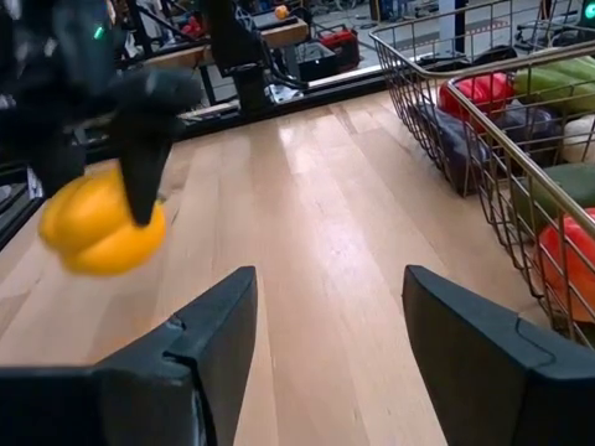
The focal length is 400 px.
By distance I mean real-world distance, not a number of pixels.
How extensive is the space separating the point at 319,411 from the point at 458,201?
22.5cm

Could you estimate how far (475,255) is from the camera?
29.8cm

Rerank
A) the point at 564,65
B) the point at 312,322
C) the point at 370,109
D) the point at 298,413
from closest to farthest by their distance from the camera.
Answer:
the point at 298,413 → the point at 312,322 → the point at 564,65 → the point at 370,109

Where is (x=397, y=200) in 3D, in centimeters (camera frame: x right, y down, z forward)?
(9.3, -2.1, 38.0)

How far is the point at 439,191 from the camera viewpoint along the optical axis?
1.236ft

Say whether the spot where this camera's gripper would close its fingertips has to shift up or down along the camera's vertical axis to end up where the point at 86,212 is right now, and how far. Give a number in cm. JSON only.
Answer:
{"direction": "up", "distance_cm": 2.5}

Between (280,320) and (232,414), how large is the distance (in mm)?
202

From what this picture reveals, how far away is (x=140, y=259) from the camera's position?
0.945 ft

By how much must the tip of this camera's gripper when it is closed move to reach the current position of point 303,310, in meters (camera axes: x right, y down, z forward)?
(-0.005, 0.044, 0.177)

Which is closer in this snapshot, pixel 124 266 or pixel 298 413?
pixel 298 413

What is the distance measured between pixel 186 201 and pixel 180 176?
0.079 meters

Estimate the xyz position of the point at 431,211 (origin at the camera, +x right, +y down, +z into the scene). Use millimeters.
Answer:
(117, -10, 353)

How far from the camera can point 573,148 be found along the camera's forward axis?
14.90 inches

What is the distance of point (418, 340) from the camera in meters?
0.098

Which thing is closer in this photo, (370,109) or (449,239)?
(449,239)

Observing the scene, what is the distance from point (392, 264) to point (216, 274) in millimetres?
144

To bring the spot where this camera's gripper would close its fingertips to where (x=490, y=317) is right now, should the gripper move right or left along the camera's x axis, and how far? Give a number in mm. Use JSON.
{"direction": "right", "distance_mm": 28}

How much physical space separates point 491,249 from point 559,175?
69 mm

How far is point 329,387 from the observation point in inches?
9.18

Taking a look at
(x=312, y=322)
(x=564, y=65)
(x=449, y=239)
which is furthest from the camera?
(x=564, y=65)

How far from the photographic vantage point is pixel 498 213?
322 mm

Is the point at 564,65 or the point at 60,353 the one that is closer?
the point at 60,353

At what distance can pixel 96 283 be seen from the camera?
0.367 meters

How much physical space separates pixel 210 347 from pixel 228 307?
1.4 centimetres

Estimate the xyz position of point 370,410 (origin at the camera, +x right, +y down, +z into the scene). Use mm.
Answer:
(39, 101, 217)

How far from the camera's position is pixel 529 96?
0.381 m

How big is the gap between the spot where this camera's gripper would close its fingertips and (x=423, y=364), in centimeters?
3.0
